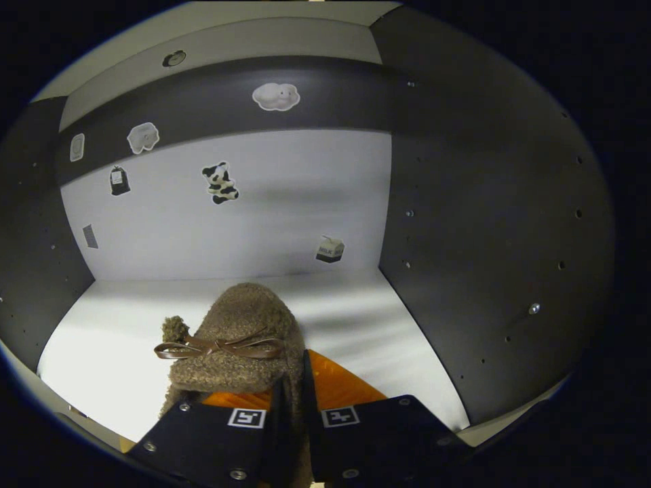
How far does the spot at pixel (279, 92) lie from the point of view of this shot, in millimeters? No need to be exact. Reply in plain English. -> About 160 millimetres from the camera.
How far does the spot at pixel (281, 267) lie from the point of view of this shot, in millimeters? No need to be exact. Reply in plain English. -> About 276 millimetres from the camera.
How far does the spot at pixel (169, 128) lie from the point of view of this shot, in millimeters? No need to be exact. Reply in plain English. -> About 146 millimetres from the camera.
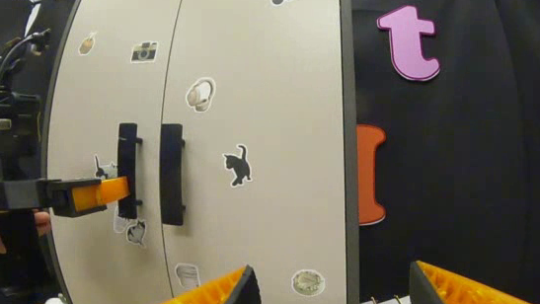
How far does the shoe cabinet near (249, 151) lie from the point of view of this shot, in millimeters? No need to be exact. Reply in plain English. -> About 351 millimetres from the camera.
How far does the spot at pixel (332, 242) lie from the point of view of this shot, in millimeters? No need to be exact. Reply in plain English. -> About 321 millimetres from the camera.
How far does the spot at pixel (286, 71) lie from the point of view of this shot, in millimeters? No need to be exact. Reply in plain English. -> About 353 millimetres from the camera.
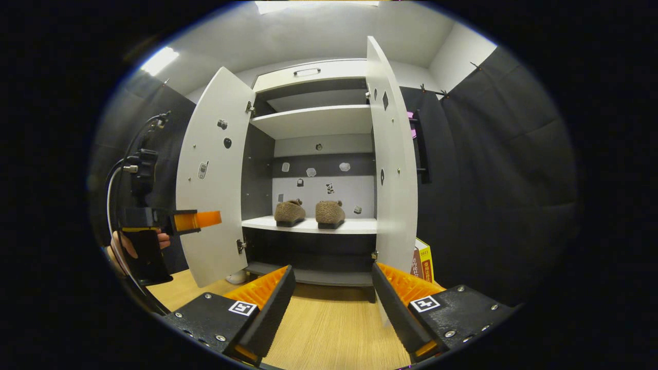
How far does the spot at pixel (227, 90) lie from the point of view of this shot, in millimeters? No need to be exact. Reply in plain English. -> About 367 millimetres from the camera.
How far does the spot at pixel (425, 273) lie from the point of view of this shot, in millimeters? No need to be exact. Reply in plain English. -> About 424 millimetres from the camera.
How far does the spot at pixel (359, 250) lie from the point of view of this shot, in millimeters? No need to be exact. Reply in plain English. -> About 712 millimetres from the camera.
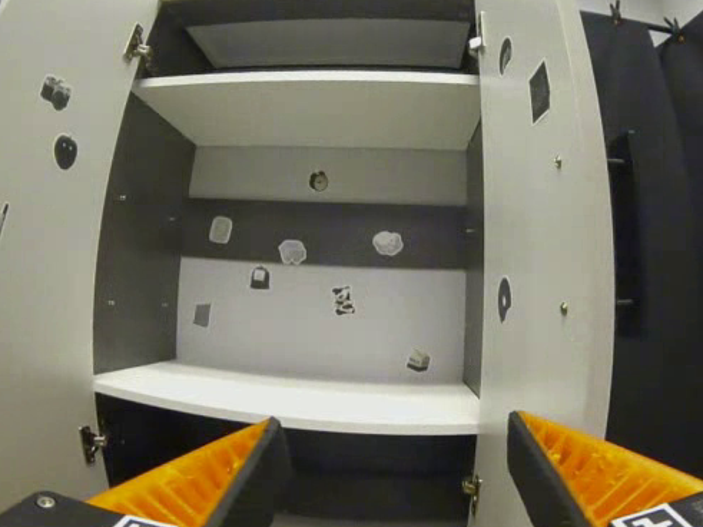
How far does the spot at pixel (194, 407) lie from the point of view of this shot, in millimeters? No need to be exact. Reply in plain English. -> About 486 millimetres from the camera.
How far does the spot at pixel (90, 470) lie from the point of view of this shot, in millimeters? No need to be exact. Reply in plain English. -> About 464 millimetres from the camera.
How far does the spot at pixel (355, 13) lie from the point of view of this shot, in millimeters? No need to be exact. Reply in plain English. -> About 567 millimetres from the camera.
